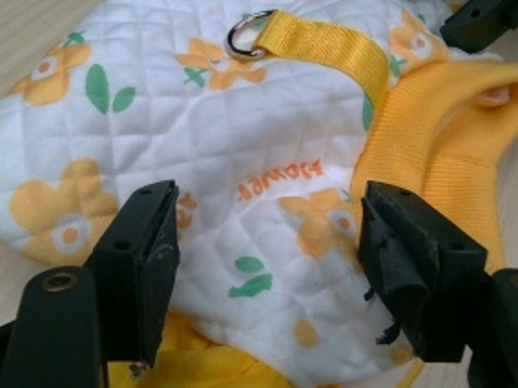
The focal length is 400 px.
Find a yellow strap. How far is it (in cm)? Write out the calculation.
Position in the image: (323, 42)
Endpoints: (269, 20), (387, 79)
Size in pixels = √((387 − 269)² + (79 − 20)²) = 132 px
True size ≈ 4.3 cm
Depth = focal length × true size / size in pixels = 400 × 4.3 / 132 = 13.0 cm
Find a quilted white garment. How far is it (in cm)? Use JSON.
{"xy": [139, 110], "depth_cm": 11.1}
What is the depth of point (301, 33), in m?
0.126
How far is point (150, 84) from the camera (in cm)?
11.6
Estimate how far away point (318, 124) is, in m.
0.120
